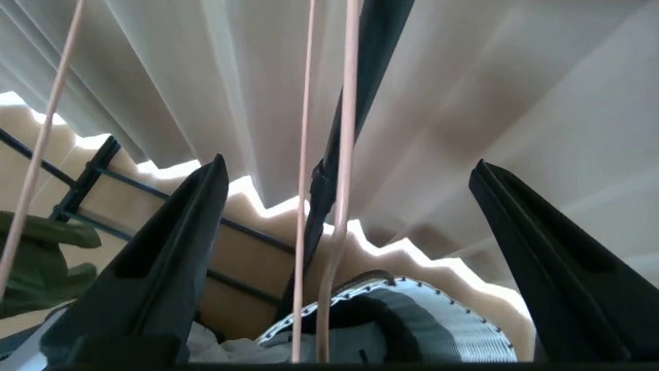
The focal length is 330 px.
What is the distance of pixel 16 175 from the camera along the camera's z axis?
3.405 ft

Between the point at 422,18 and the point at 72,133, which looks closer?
the point at 422,18

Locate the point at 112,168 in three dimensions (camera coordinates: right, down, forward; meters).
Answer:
(-0.667, -0.050, 1.043)

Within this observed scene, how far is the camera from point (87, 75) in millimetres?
683

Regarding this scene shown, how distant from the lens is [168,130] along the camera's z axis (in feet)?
2.784

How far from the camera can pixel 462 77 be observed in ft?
1.438

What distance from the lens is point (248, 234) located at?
1015mm

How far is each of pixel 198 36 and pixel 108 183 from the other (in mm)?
735

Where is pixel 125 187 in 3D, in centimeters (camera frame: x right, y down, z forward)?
(-61.9, 0.7, 102.7)

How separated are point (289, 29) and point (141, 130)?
23.03 inches

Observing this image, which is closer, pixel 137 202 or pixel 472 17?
pixel 472 17

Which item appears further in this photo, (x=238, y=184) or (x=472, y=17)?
(x=238, y=184)

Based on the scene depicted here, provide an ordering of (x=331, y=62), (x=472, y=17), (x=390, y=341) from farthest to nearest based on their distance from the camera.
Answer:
(x=390, y=341), (x=331, y=62), (x=472, y=17)

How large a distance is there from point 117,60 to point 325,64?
16.03 inches

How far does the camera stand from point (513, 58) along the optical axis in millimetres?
396

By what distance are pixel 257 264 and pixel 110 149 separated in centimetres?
59.1

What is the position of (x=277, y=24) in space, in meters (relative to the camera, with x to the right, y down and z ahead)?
(-0.069, -0.219, 0.461)

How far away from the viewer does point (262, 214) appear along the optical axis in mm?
1035

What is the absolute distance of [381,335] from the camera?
88.4 centimetres

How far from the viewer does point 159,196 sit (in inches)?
40.59

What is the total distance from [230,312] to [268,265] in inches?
6.48

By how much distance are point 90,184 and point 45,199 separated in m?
0.133

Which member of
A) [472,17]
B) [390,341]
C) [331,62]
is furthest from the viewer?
[390,341]
